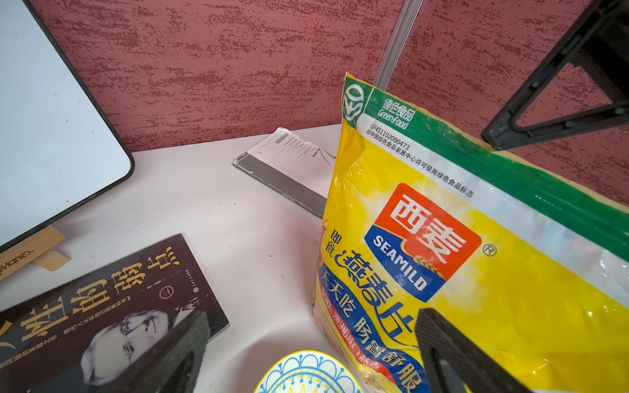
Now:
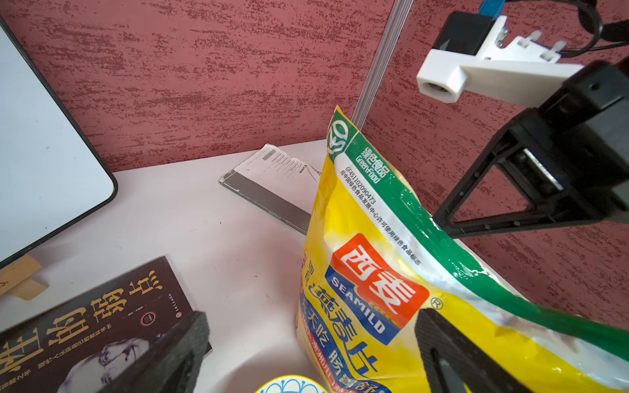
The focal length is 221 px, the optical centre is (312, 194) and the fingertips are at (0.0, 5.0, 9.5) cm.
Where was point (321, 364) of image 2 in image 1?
[344, 335]
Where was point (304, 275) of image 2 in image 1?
[325, 247]
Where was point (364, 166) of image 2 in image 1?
[389, 117]
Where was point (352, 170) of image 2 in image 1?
[378, 126]
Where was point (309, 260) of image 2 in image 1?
[330, 230]
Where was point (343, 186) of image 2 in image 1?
[372, 144]
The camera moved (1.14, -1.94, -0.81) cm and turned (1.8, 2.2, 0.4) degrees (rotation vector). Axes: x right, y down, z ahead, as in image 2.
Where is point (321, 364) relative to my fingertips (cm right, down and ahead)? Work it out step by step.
Same point in image 1: (344, 335)
Lens distortion: small, but non-square pixels can throw off triangulation
Depth by eye ≈ 22.8 cm
Right of the camera ≈ 1.0 cm
Down from the camera ≈ 16.4 cm
From the fingertips = (right, down, depth) - fingertips = (1.0, 16.4, 22.8) - (0.0, 5.0, 9.5) = (1.0, 11.4, 13.3) cm
Would closing now pinch that exact spot? no
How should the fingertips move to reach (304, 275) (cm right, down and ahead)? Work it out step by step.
Same point in image 1: (325, 247)
Lens distortion: small, but non-square pixels can throw off triangulation
Depth by eye ≈ 21.8 cm
Right of the camera ≈ -0.7 cm
Down from the camera ≈ 7.5 cm
From the fingertips = (right, down, depth) - fingertips = (-0.7, 7.5, 21.8) - (0.0, 5.0, 9.5) = (-0.7, 2.5, 12.3) cm
Would closing now pinch that exact spot? no
